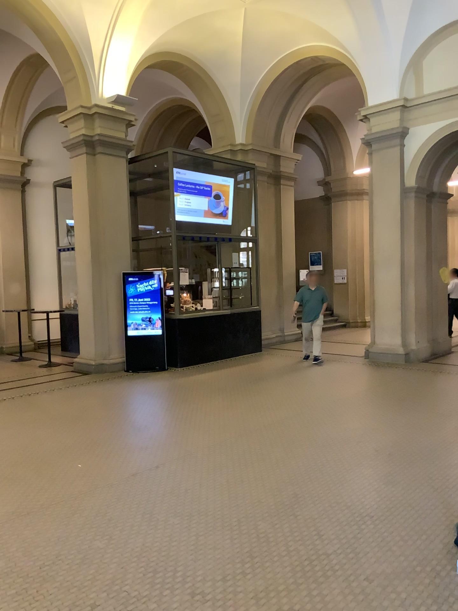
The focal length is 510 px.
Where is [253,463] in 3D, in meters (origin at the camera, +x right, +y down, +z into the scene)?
(0.22, 1.43, 4.43)

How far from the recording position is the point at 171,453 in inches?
185

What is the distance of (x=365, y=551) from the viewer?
298 centimetres

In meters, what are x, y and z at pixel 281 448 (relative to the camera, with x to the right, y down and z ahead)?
(0.50, 1.41, 4.77)

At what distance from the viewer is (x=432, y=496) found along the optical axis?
3664 millimetres

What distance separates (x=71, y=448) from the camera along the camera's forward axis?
486 centimetres

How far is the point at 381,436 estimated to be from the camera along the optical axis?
16.4 feet

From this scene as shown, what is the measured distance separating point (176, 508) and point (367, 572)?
139 centimetres

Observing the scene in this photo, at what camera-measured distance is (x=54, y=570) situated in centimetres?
288

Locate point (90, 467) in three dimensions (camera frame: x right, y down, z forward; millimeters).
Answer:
(-1189, 1462, 4391)

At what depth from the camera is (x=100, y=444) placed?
16.4 ft

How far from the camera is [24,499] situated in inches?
150

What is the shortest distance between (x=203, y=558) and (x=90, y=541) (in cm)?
75

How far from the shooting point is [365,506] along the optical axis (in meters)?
3.55
